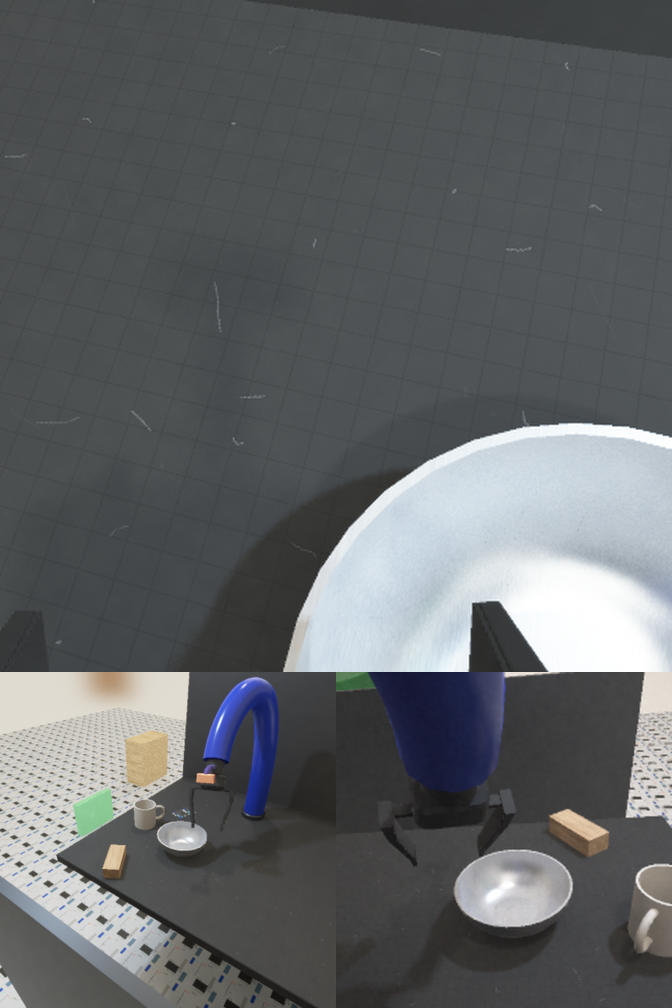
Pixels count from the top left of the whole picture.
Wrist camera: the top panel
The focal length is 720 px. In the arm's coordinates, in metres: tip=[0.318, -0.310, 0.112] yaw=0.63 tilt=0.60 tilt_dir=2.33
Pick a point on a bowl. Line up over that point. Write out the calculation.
Bowl: at (570, 580)
Going straight down, the gripper lands at: (300, 640)
Error right in the picture ~ 0.088 m
Error up in the picture ~ 0.017 m
Picture right, in the arm's axes = (cos(yaw), sin(yaw)) = (cos(0.63), sin(0.63)) = (0.808, 0.589)
Picture up, in the arm's axes = (-sin(yaw), cos(yaw)) = (-0.589, 0.808)
Move = error right * picture right + error up * picture up = 0.088 * (0.808, 0.589) + 0.017 * (-0.589, 0.808) = (0.061, 0.066) m
Goal = tip + move = (0.318, -0.310) + (0.061, 0.066) = (0.379, -0.244) m
Length of the move = sqrt(0.061**2 + 0.066**2) = 0.090 m
Lined up before the move (within 0.02 m)? 0.090 >= 0.02, so no
